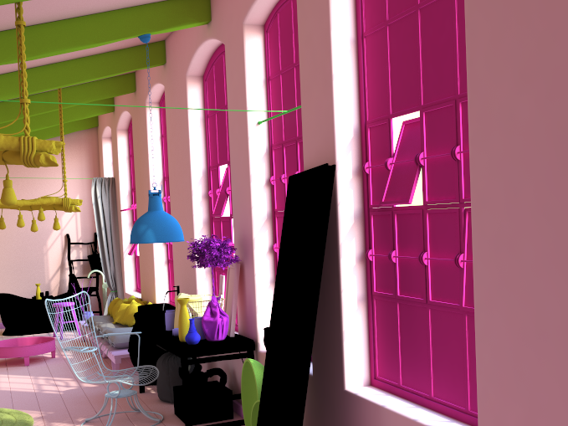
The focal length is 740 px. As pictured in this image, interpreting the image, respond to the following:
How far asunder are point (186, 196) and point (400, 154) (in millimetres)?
4537

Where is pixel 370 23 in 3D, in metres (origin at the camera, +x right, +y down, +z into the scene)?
(0.57, -1.23, 4.89)

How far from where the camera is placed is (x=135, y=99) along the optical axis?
11.3 meters

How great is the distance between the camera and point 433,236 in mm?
4246

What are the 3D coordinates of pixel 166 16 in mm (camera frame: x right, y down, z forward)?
(-1124, -1881, 7324)

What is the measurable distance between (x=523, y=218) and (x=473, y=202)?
0.37m

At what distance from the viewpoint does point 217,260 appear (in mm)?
6617

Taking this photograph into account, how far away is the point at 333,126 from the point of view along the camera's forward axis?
16.3 feet

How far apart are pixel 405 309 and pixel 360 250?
60 cm

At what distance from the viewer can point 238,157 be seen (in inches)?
270

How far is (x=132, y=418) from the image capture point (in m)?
7.20

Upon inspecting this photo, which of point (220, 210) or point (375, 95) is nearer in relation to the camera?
point (375, 95)

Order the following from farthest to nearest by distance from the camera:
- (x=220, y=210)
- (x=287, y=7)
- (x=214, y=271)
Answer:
(x=214, y=271), (x=220, y=210), (x=287, y=7)

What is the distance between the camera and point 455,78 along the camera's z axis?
3.99 metres

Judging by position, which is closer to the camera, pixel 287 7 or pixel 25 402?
pixel 287 7

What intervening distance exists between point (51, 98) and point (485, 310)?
8755mm

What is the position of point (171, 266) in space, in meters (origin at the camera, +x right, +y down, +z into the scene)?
(-1.58, 0.76, 10.60)

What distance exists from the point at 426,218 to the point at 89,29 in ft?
13.7

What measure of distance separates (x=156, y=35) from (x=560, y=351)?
7.03 meters

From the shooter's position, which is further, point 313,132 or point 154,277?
point 154,277

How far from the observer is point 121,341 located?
943 centimetres

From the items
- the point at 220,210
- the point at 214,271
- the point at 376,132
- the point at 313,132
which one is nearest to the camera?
the point at 376,132

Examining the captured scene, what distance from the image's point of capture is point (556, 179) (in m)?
2.98
